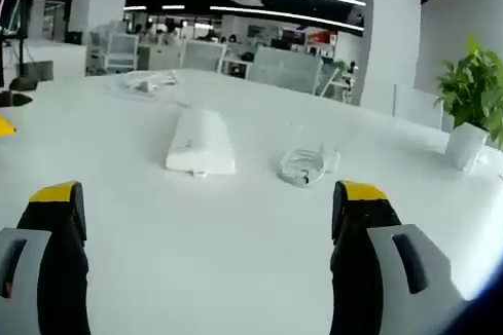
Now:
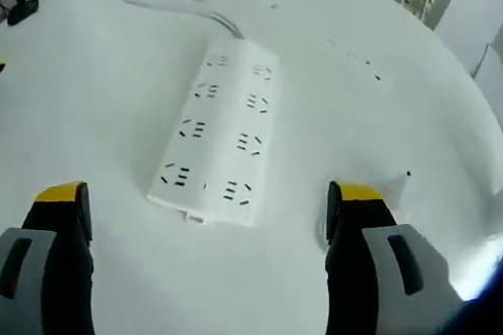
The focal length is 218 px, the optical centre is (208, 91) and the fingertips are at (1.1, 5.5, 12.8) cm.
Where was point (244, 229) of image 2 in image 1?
[230, 176]
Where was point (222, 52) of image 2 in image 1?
[190, 114]
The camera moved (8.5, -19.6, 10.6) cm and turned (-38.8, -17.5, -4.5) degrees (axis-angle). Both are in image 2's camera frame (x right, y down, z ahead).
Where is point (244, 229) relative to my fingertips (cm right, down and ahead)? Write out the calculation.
Match in image 1: (230, 176)
Lens distortion: large, but it has little effect on this depth
Corrected for the turn = (230, 176) rotated by (38.8, 17.5, 4.5) degrees = (301, 26)
Shift in y = 26 - 229 = -203 px
Pixels from centre = 26 - 91 = -65 px
Depth = (focal length * move down - pixels from centre * move ahead) / shift = (218 * (-19.6) - (-65) * 10.6) / (-203) = (-4272.8 - (-689)) / (-203) = -3583.8 / (-203) = 17.7 cm
Right of the camera: about 3.4 cm
Down from the camera: about 13.3 cm
Offset = (right, down, depth) - fingertips = (3.4, 13.3, 17.7) - (1.1, 5.5, 12.8) = (2.3, 7.8, 4.9) cm
Between the fingers? no
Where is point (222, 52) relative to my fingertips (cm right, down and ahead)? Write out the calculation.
Match in image 1: (190, 114)
Lens distortion: small
Corrected for the turn = (190, 114) rotated by (38.8, 17.5, 4.5) degrees = (268, -51)
Shift in y = -51 - 52 = -103 px
Pixels from centre = -51 - 91 = -142 px
Depth = (focal length * move down - pixels from centre * move ahead) / shift = (218 * (-19.6) - (-142) * 10.6) / (-103) = (-4272.8 - (-1505.2)) / (-103) = -2767.6 / (-103) = 26.9 cm
Right of the camera = (x - centre x) * depth / focal length = (222 - 208) * 26.9 / 218 = 1.7 cm
Down from the camera = (y - centre y) * depth / focal length = (52 - 91) * 26.9 / 218 = -4.8 cm
Offset = (right, down, depth) - fingertips = (1.7, -4.8, 26.9) - (1.1, 5.5, 12.8) = (0.6, -10.3, 14.1) cm
Between the fingers? no
